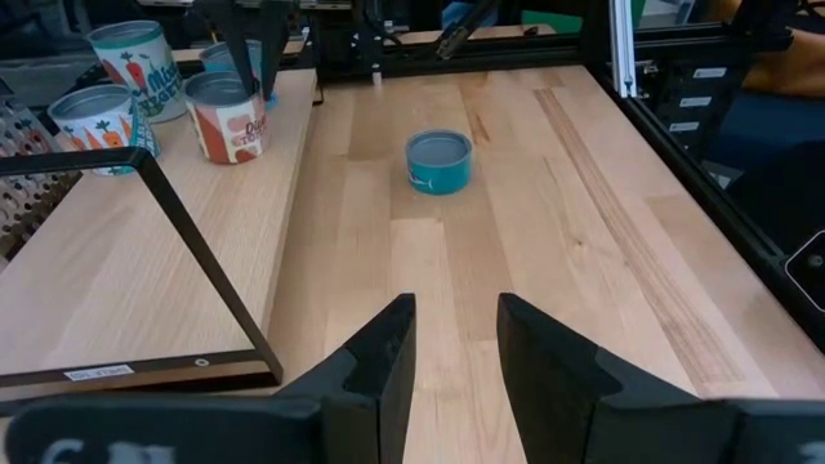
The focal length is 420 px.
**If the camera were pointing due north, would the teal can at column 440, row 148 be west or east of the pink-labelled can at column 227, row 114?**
east

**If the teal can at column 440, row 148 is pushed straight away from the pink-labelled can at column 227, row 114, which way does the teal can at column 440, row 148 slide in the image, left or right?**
right

